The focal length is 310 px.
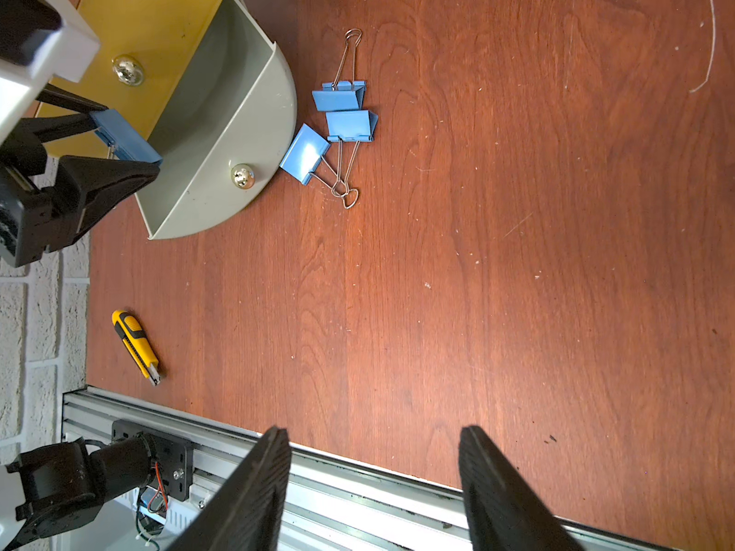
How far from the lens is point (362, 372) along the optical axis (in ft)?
0.997

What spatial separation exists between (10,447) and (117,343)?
0.948 feet

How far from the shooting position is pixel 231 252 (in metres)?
0.402

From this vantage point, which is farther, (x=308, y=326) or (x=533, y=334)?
(x=308, y=326)

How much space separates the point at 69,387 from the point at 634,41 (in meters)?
0.953

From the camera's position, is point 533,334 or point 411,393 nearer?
point 533,334

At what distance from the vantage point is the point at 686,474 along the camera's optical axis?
0.190 m

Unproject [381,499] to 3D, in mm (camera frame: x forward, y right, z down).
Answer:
(288, 13, 193)

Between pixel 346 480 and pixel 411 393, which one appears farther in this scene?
pixel 346 480

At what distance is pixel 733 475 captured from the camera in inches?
7.09

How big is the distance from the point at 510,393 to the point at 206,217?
33.0 centimetres

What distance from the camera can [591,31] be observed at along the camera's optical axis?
223mm

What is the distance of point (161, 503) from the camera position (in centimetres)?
43.9

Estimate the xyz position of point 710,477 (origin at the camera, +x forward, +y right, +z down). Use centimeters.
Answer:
(18.5, 21.1, 11.6)

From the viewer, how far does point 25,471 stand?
349 millimetres

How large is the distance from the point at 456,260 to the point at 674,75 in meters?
0.184

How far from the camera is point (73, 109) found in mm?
247

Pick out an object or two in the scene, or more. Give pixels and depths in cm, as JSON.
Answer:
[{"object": "wooden floor", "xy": [522, 285], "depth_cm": 23.9}]
